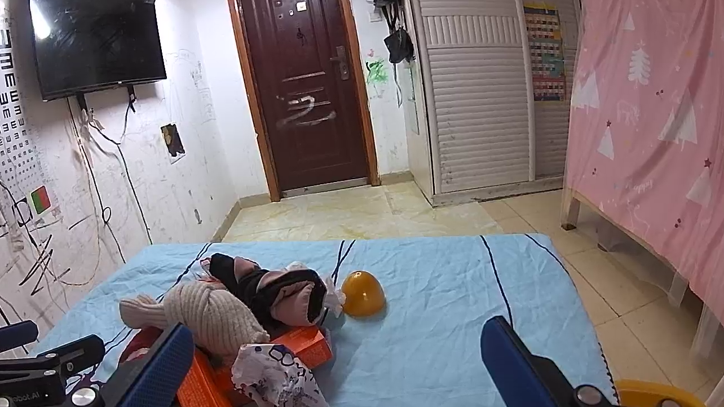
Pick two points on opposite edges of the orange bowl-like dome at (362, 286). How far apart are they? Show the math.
Actual size ~ 4.2 cm
Edge pixels: (360, 270), (366, 317)
Apparent size = sqrt((366 - 360)**2 + (317 - 270)**2) = 47 px
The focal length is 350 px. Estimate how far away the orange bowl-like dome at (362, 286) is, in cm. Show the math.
Distance = focal length * actual size / apparent size = 350 * 4.2 / 47 = 31.3 cm
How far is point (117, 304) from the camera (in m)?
0.370
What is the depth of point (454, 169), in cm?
212.9
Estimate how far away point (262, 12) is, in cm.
223.0
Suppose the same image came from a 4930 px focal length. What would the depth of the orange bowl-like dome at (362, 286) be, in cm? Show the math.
Distance = focal length * actual size / apparent size = 4930 * 4.2 / 47 = 440.6 cm
